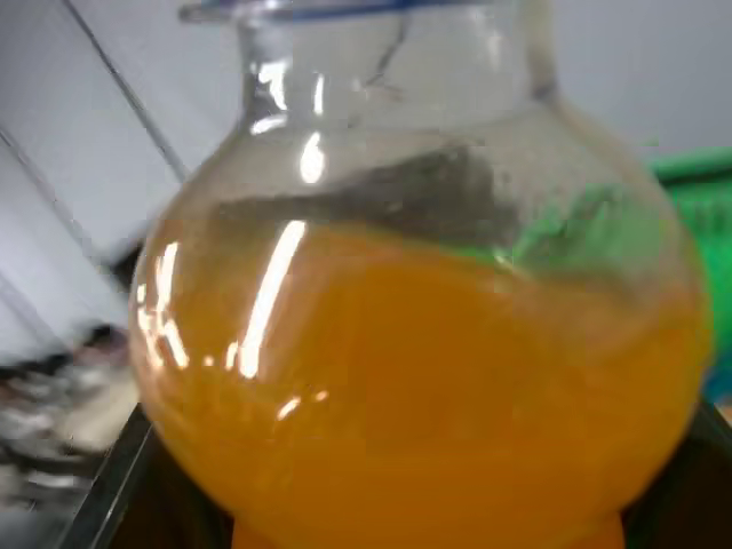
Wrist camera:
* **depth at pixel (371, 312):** 0.095 meters.
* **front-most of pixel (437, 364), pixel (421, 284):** Pixel (437, 364).
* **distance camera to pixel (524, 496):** 0.080 meters.
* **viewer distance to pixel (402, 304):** 0.094 meters.
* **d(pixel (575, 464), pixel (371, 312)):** 0.046 meters.
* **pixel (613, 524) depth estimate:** 0.072 meters.
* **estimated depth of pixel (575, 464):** 0.070 meters.
